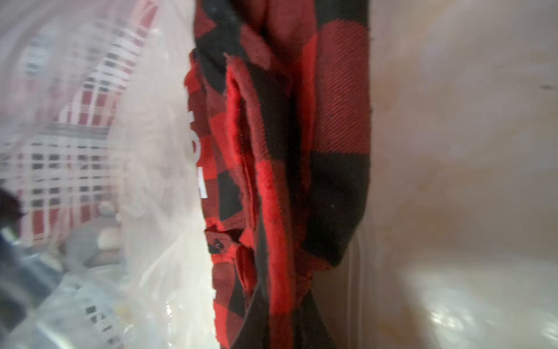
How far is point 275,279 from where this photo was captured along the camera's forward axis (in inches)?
2.45

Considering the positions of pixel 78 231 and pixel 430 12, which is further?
pixel 78 231

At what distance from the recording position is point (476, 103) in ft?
0.330

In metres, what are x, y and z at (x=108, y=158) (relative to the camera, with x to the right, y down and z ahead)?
(-0.640, -0.046, 0.725)

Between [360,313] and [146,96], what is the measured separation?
532mm

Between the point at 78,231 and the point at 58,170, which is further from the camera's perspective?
the point at 58,170

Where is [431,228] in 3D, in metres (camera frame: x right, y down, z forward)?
(0.087, 0.031, 0.113)

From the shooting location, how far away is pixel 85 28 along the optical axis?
452mm

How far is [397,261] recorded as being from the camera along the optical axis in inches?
4.85

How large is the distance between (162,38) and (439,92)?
46.1 cm

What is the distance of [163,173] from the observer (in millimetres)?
371

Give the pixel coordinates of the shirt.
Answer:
(272, 135)

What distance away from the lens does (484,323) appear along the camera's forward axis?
0.325 feet

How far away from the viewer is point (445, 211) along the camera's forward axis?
0.108 m

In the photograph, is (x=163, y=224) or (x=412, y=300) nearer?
(x=412, y=300)

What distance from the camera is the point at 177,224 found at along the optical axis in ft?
1.087

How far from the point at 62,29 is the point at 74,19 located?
0.139 ft

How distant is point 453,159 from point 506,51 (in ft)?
0.170
